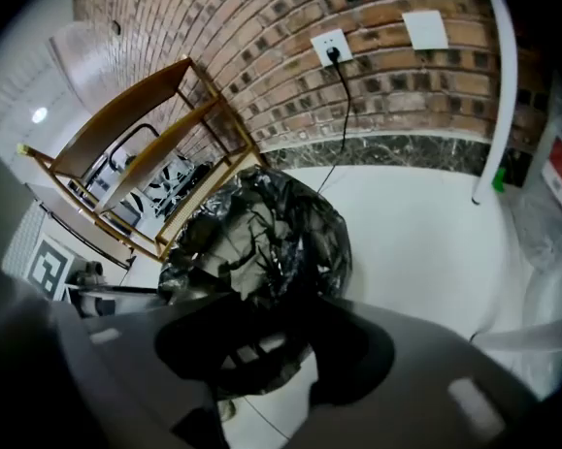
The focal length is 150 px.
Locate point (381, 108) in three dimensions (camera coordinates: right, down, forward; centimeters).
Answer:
(29.2, -32.8, 30.5)

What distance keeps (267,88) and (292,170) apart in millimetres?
375

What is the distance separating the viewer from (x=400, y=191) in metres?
0.361

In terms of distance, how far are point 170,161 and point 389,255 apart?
66.63 inches

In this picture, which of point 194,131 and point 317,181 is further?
point 194,131

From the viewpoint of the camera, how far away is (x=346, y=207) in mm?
426

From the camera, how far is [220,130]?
2.325 ft

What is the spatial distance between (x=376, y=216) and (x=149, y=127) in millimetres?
1725

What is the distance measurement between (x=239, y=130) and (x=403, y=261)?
84.4 cm

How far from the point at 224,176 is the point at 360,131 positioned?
0.530m

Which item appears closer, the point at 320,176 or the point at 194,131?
the point at 320,176

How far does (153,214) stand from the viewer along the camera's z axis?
1088mm

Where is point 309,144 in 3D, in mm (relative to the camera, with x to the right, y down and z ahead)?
(114, -319, 536)

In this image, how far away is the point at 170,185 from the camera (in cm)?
118.1

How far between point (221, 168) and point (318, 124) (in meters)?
0.618

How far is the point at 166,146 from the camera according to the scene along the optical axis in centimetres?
45.7

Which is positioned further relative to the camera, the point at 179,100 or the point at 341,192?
the point at 179,100

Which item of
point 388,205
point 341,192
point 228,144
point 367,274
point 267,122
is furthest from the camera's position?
point 228,144

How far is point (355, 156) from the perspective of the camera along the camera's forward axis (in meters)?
0.475

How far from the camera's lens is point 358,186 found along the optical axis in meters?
0.446

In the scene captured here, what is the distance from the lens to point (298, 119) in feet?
1.570

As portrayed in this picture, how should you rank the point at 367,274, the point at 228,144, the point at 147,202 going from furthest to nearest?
1. the point at 147,202
2. the point at 228,144
3. the point at 367,274

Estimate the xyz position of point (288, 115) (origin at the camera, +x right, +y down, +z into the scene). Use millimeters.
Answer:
(34, -412, 481)
